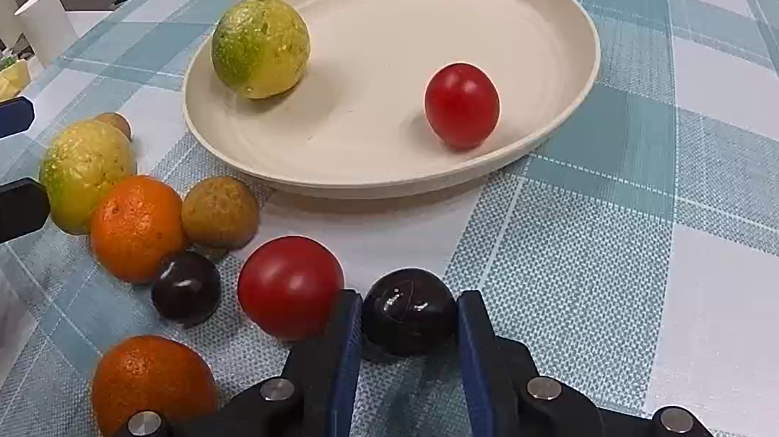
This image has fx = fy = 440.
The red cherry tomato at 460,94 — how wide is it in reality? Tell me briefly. Around 2.9 cm across.
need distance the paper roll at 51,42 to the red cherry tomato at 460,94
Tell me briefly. Close to 68.6 cm.
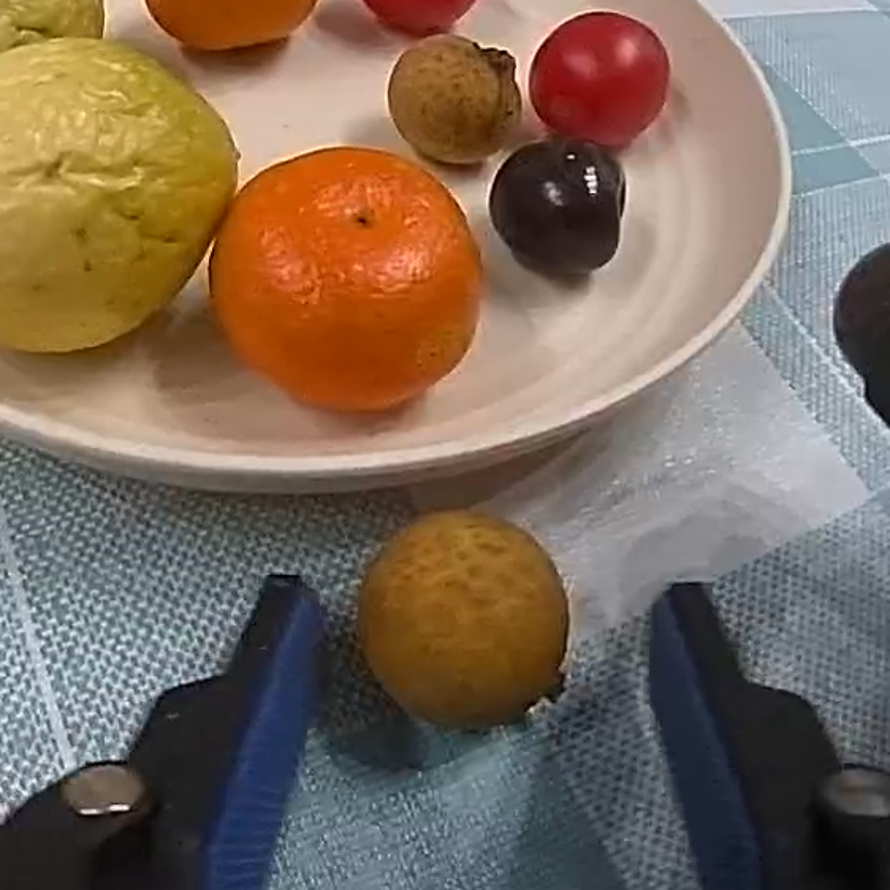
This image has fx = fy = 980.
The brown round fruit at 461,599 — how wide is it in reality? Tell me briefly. Around 2.9 cm across.
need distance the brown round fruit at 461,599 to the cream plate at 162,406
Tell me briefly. Close to 6.5 cm.
